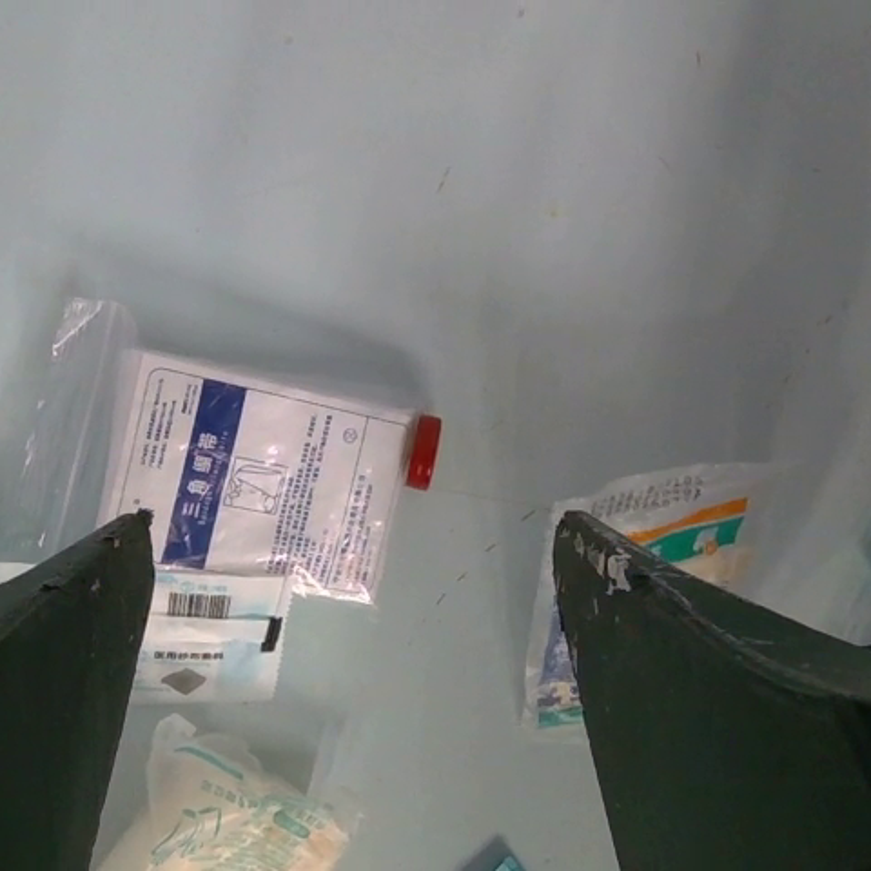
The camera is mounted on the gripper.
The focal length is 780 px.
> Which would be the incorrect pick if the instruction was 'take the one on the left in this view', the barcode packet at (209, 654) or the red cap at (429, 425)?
The red cap.
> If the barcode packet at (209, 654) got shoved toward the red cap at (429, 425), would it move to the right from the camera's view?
Yes.
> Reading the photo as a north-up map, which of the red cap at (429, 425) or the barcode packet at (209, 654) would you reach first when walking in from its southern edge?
The barcode packet.
